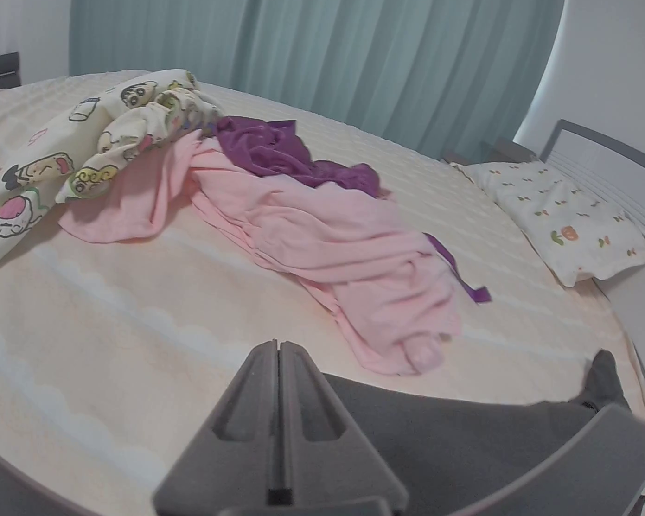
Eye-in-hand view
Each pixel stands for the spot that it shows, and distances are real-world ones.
The estimated distance from point <55, 253> to point <81, 231> is 1.1 inches.
From the viewpoint of this photo, point <337, 220> is 7.0 inches away.
The Euclidean distance from point <187, 409> to point <347, 283> measures 5.1 inches.
distance from point <337, 220> to point <468, 391> is roughly 7.0 inches
Relative to the camera, point <81, 231> sits at a depth of 5.3 inches.
Relative to the camera, point <347, 283> sits at a depth of 7.0 inches.
Of point <187, 409> and point <468, 391>, the one nearer the lens is point <187, 409>.
